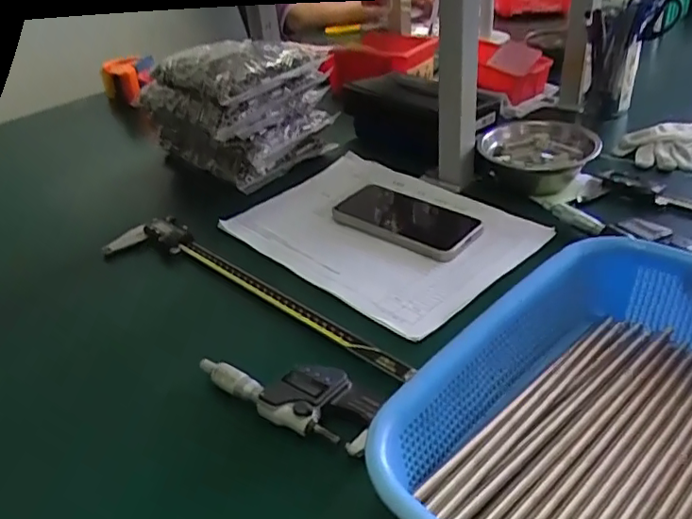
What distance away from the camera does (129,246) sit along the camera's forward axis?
63.9cm

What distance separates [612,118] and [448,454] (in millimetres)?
620

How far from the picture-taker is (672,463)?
0.351 meters

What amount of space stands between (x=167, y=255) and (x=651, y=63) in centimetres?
110.9

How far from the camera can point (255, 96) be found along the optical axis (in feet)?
2.112

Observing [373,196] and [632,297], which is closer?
[632,297]

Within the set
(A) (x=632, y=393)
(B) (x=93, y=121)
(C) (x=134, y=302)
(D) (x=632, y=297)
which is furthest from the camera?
(B) (x=93, y=121)

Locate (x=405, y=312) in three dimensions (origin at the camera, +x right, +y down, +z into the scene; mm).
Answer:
(51, 46, 504)

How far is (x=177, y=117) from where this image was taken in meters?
0.694

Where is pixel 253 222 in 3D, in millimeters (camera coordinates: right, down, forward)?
(-101, -41, 637)

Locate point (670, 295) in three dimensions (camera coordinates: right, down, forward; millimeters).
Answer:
(236, 26, 425)

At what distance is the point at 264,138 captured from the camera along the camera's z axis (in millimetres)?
682

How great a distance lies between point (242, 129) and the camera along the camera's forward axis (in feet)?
2.138

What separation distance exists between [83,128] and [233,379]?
0.774 m

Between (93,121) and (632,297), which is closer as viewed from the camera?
(632,297)

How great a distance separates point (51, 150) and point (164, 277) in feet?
1.988

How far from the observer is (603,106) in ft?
2.621

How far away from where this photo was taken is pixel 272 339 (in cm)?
50.2

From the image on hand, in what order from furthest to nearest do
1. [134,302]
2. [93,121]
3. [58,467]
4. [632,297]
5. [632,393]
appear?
[93,121] > [134,302] > [58,467] > [632,297] > [632,393]

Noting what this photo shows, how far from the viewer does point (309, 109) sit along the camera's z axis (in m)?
0.721

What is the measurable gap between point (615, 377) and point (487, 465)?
124 mm

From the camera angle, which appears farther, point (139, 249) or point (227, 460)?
point (139, 249)

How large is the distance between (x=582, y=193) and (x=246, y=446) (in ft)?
1.445
